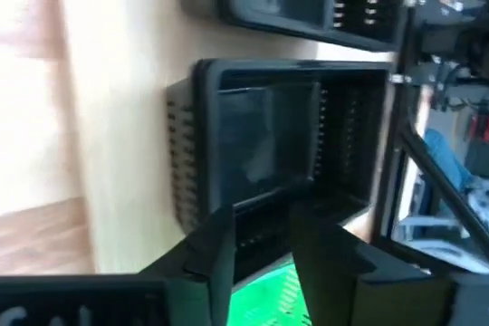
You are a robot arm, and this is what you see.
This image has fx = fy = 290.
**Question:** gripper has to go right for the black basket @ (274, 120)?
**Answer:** yes

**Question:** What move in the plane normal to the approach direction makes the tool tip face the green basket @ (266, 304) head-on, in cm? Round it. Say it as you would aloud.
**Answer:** right two centimetres and down eighteen centimetres

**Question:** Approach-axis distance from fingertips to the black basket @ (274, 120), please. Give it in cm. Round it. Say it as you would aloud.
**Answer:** thirteen centimetres

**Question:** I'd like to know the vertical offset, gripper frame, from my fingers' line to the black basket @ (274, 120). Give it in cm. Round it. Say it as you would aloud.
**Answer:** up one centimetre

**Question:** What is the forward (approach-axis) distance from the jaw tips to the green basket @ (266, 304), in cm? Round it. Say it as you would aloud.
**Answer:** fourteen centimetres

